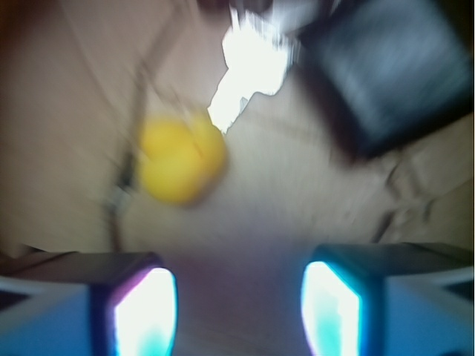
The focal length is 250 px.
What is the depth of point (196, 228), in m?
0.11
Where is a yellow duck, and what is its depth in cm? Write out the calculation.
Pixel: (182, 159)
Opposite edges: (178, 117), (186, 203)
Size in the image = √((186 − 178)² + (203 − 117)²) = 86 px
Real size ≈ 3.7 cm
Distance = focal length × real size / size in the image = 250 × 3.7 / 86 = 10.8 cm
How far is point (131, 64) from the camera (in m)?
0.10
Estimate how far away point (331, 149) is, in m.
0.10
